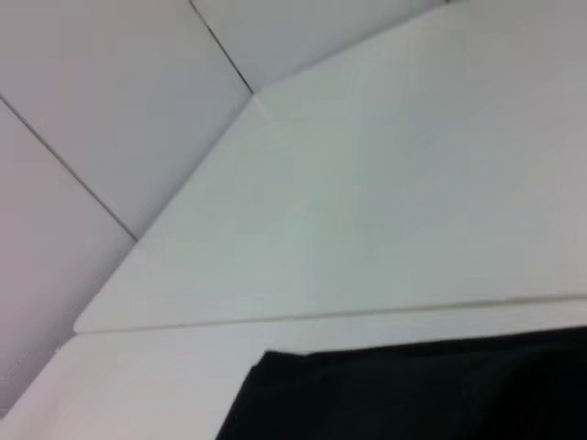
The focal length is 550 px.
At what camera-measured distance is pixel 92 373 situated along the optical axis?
60.1 cm

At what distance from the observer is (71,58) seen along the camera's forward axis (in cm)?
79.0

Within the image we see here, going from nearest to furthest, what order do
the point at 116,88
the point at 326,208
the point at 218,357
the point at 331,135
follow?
the point at 218,357, the point at 326,208, the point at 331,135, the point at 116,88

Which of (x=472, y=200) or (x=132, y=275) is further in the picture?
(x=132, y=275)

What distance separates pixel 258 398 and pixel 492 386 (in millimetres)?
176

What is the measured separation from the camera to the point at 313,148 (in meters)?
0.718

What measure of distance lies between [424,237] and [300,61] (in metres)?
0.617

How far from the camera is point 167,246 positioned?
75.1 centimetres

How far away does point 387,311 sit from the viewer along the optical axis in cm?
41.2

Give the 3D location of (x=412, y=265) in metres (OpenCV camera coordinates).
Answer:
(0.088, 0.034, 0.432)

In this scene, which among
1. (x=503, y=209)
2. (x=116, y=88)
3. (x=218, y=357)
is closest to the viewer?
(x=503, y=209)

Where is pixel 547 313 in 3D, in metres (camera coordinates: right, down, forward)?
(0.146, 0.054, 0.331)

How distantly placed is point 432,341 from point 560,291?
83 mm

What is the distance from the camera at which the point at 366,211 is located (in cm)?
52.9

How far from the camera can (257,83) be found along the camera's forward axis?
1044mm

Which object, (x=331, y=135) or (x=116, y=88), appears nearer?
(x=331, y=135)

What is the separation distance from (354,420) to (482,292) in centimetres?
11.8

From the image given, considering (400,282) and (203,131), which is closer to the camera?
(400,282)

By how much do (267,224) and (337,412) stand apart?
0.995ft

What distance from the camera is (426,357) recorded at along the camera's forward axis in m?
0.354

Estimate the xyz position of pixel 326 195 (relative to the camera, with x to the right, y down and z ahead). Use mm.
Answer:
(29, -28, 600)

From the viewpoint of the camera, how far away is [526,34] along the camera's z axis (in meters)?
0.615

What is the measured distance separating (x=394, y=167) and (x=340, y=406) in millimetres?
275
